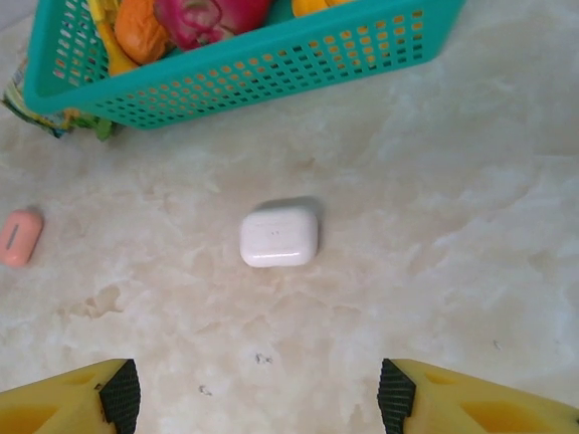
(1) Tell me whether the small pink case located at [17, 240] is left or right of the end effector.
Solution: left
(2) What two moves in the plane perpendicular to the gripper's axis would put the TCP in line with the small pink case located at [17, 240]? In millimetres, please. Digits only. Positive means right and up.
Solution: [-244, -112]
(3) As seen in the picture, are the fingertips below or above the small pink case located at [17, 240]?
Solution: below
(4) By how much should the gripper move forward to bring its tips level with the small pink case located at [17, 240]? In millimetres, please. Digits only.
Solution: 288
